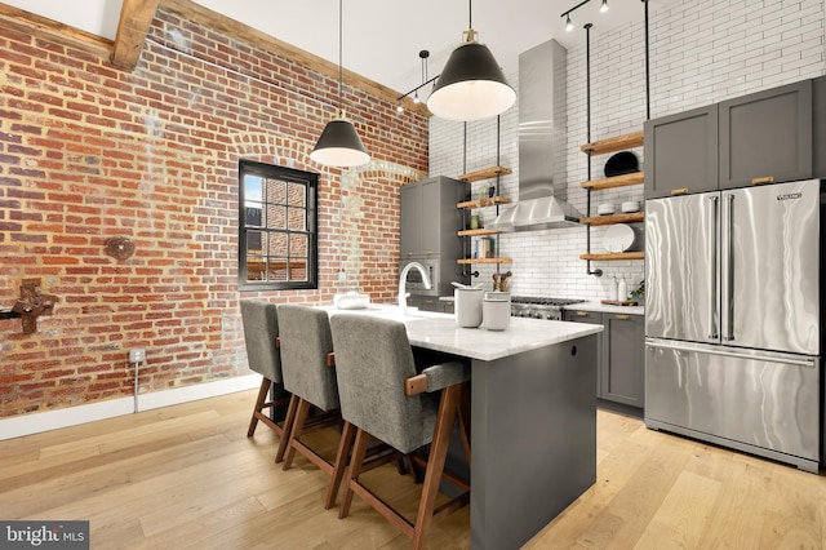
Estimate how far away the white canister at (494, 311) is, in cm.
204.7
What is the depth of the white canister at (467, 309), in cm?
215.4
